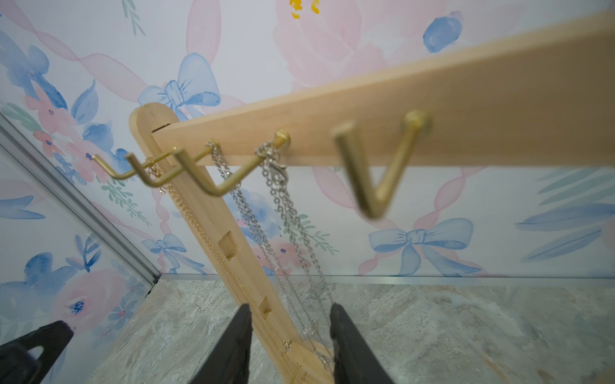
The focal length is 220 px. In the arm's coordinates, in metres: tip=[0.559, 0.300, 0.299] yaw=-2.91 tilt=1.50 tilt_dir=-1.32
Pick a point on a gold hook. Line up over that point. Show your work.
Gold hook: at (285, 138)
Going straight down, the gripper lands: below the picture
Gap right in the picture: about 0.019 m
Gap up in the picture: about 0.016 m
Picture right, in the arm's axes = (cos(yaw), sin(yaw)) = (cos(-2.91), sin(-2.91)) = (-0.973, -0.230)
Picture up, in the arm's axes = (-sin(yaw), cos(yaw)) = (0.230, -0.973)
Move = gap right * picture right + gap up * picture up = 0.019 * (-0.973, -0.230) + 0.016 * (0.230, -0.973) = (-0.015, -0.020) m
New position = tip + move = (0.559, 0.300) + (-0.015, -0.020) = (0.544, 0.280) m
Distance to move = sqrt((-0.015)^2 + (-0.020)^2) = 0.025 m
Lined up before moving (within 0.02 m)? 0.025 >= 0.02, so no
